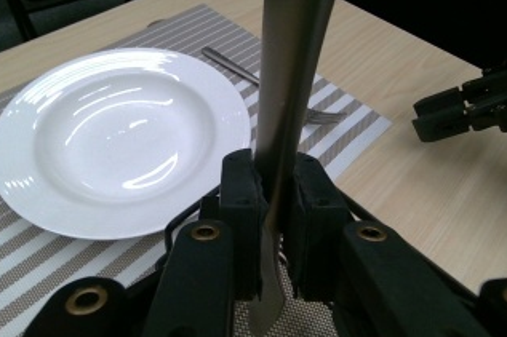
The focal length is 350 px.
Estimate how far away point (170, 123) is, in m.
0.33
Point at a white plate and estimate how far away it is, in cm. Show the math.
Location: (119, 131)
Endpoints: (22, 217), (206, 65)
Size in pixels = sqrt((206 - 22)**2 + (217 - 65)**2) = 239 px
True size ~ 20.7 cm
Distance = focal length * true size / size in pixels = 350 * 20.7 / 239 = 30.3 cm
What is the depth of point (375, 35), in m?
0.47
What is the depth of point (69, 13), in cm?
146.7
